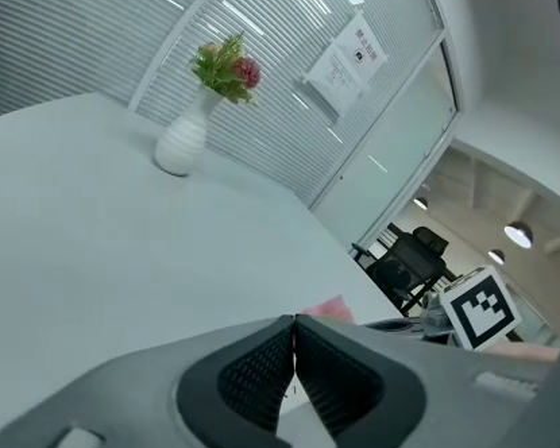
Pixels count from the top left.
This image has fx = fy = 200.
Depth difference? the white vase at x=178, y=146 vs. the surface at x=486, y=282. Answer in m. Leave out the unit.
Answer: 0.27
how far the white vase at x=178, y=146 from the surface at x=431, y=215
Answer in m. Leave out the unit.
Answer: 5.25
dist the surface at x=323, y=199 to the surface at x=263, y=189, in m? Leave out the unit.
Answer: 0.70
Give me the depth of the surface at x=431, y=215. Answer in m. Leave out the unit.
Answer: 4.05
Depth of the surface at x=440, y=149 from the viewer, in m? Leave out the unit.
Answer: 1.71
